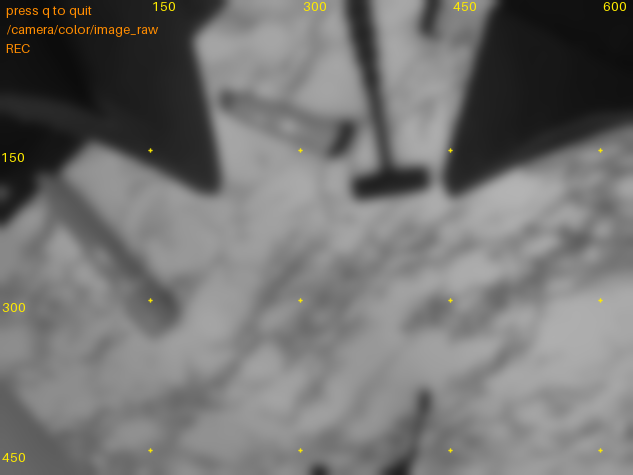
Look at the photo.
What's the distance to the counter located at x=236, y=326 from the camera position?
47.0 centimetres
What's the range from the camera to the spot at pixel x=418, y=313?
42.0 centimetres
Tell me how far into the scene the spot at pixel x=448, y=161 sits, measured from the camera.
15.0 centimetres
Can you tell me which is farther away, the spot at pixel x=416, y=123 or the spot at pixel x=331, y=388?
The spot at pixel x=331, y=388
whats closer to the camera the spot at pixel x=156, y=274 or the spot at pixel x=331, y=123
The spot at pixel x=331, y=123
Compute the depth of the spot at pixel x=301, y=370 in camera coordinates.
46.9 centimetres
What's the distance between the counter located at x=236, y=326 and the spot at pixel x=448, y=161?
38.0 centimetres
